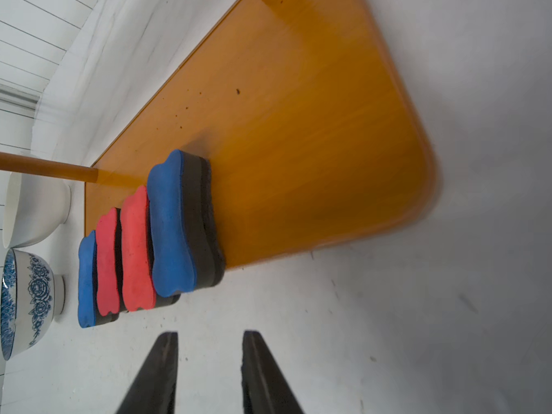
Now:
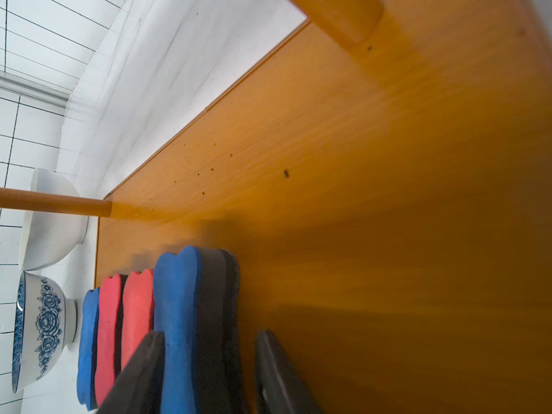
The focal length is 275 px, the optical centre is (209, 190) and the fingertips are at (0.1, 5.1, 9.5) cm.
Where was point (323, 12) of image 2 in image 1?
out of view
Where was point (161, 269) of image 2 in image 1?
[152, 176]
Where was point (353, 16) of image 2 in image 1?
out of view
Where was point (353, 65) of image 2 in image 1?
[272, 13]
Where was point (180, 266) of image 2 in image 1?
[167, 166]
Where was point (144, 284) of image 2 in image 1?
[139, 197]
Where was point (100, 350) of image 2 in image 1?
[101, 272]
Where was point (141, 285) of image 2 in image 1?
[136, 199]
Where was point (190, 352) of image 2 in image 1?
[179, 220]
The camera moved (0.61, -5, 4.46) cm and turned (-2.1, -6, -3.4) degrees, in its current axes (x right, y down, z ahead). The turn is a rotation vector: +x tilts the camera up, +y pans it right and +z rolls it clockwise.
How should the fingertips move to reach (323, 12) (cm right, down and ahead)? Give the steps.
Same point in image 1: out of view, so can't triangulate
Depth ~ 7.8 cm
Right of the camera ~ 3.3 cm
Down from the camera ~ -4.7 cm
Offset = (right, down, depth) - fingertips = (3.3, -4.7, 7.8) - (0.1, 5.1, 9.5) = (3.2, -9.8, -1.7) cm
If I closed now, would that point be between the fingertips? no
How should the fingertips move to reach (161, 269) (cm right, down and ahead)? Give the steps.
Same point in image 1: (152, 176)
Lens distortion: small
Corrected for the turn = (152, 176) rotated by (2.1, 6, 3.4) degrees = (183, 164)
Disparity in y = 164 - 269 = -105 px
Pixels from centre = 164 - 190 = -26 px
Depth = (focal length * move down - pixels from centre * move ahead) / disparity = (275 * (-5) - (-26) * 4.46) / (-105) = (-1375 - (-115.96)) / (-105) = -1259.04 / (-105) = 12.0 cm
Right of the camera ~ -2.1 cm
Down from the camera ~ 3.2 cm
Offset = (right, down, depth) - fingertips = (-2.1, 3.2, 12.0) - (0.1, 5.1, 9.5) = (-2.2, -1.9, 2.5) cm
If I closed now, would that point be between the fingertips? no
